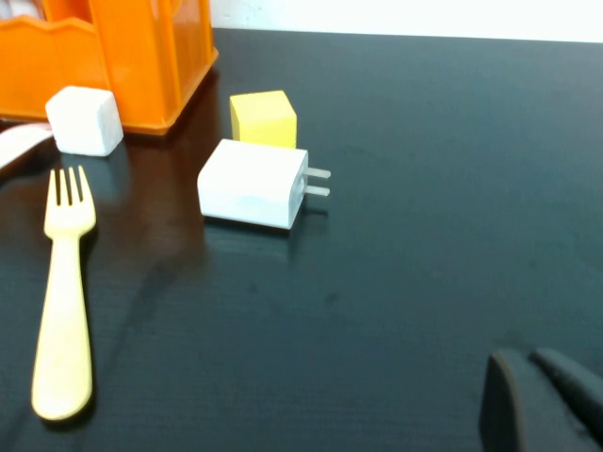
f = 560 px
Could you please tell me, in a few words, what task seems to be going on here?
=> Picking up or sorting small tabletop objects
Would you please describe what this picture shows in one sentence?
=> A dark tabletop holds a pale yellow fork, a white plug adapter with two prongs, a yellow cube, a white cube and part of another utensil, with an orange container behind them and a dark gripper at the lower right.
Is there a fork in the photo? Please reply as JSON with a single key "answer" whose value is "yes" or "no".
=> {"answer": "yes"}
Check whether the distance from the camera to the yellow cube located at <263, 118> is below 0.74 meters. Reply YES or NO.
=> YES
